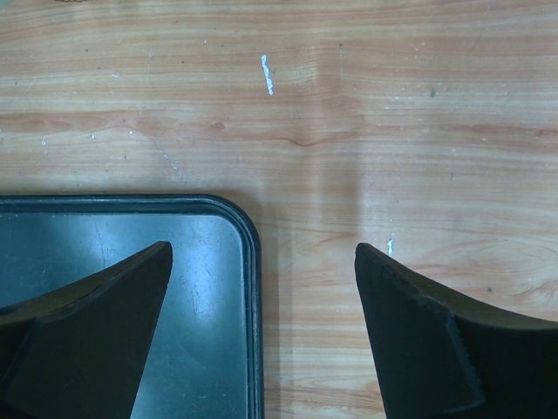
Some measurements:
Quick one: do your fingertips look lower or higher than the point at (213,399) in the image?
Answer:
Higher
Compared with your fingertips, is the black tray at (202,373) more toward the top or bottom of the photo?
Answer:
Bottom
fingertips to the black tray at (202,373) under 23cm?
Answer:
Yes
